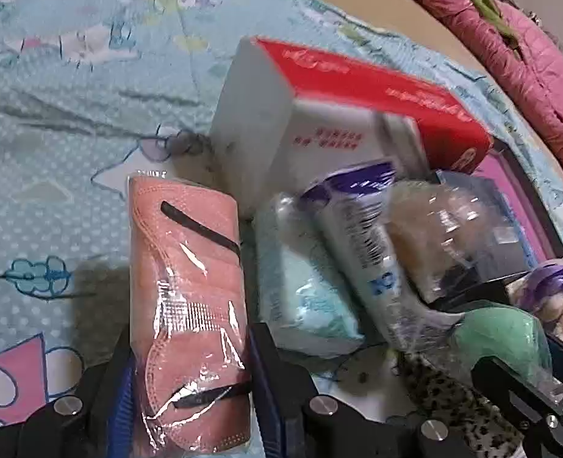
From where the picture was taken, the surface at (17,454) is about 0.053 m away.
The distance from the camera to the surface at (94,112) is 0.204 m.
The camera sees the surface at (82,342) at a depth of 0.132 m.
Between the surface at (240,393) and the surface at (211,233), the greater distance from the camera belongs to the surface at (211,233).
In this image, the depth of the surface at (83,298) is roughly 0.141 m.
